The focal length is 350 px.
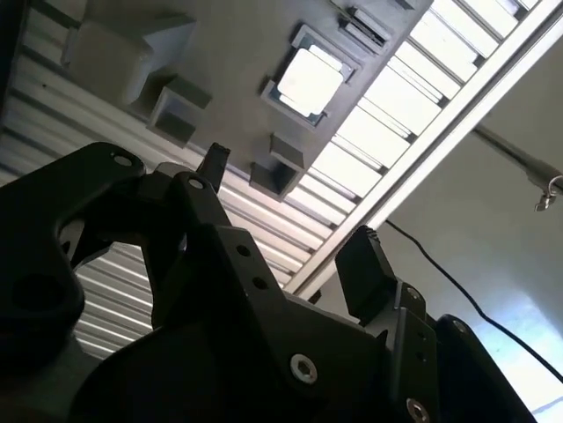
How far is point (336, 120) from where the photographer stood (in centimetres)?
30.5

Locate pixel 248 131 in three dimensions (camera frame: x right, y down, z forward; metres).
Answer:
(-0.029, -0.071, 0.311)

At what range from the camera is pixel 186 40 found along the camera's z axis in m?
0.27

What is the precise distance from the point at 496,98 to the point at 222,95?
0.781 ft

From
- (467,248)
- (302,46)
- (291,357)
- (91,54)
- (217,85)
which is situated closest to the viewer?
(291,357)

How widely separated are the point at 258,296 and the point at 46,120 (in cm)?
33.0

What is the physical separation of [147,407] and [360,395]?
0.04m

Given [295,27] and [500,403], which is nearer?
[500,403]

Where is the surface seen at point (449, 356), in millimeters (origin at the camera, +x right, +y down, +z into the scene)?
(49, 43, 101)

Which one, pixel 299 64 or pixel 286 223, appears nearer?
pixel 299 64

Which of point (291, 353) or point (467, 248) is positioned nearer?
point (291, 353)

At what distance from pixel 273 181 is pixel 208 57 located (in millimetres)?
117

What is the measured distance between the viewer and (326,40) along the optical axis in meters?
0.26

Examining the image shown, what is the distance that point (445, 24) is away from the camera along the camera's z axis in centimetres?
27.3

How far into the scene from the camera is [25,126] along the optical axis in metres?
0.31

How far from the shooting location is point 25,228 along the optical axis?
6.5 centimetres

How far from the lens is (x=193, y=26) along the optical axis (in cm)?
26.5

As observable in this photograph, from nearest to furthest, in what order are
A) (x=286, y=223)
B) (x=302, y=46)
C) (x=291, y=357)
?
(x=291, y=357)
(x=302, y=46)
(x=286, y=223)

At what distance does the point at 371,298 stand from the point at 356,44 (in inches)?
8.68

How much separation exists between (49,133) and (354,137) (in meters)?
0.28

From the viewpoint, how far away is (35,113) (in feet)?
1.00

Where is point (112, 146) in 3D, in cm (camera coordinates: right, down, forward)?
(-5.0, -1.9, 10.2)

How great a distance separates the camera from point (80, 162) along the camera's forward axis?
89 millimetres
